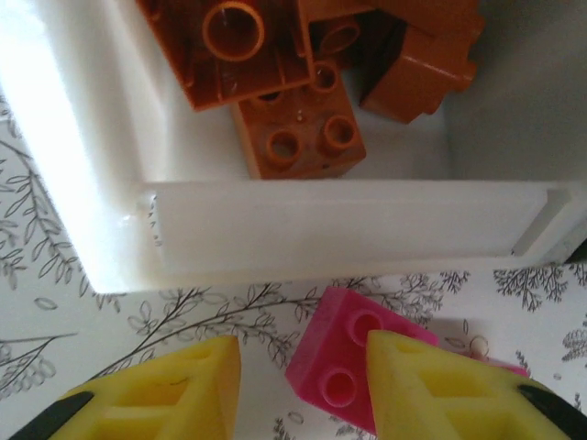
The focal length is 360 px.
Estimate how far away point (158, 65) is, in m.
0.102
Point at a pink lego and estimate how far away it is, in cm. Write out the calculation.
Pixel: (341, 365)
Edges: (333, 414), (386, 308)
Apparent span = √((386 − 333)² + (414 − 308)²) = 119 px
Physical span ≈ 3.2 cm
Depth = focal length × physical span ÷ apparent span = 360 × 3.2 ÷ 119 = 9.7 cm
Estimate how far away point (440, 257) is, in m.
0.089
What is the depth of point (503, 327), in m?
0.127
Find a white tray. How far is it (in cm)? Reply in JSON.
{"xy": [321, 229], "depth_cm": 7.6}
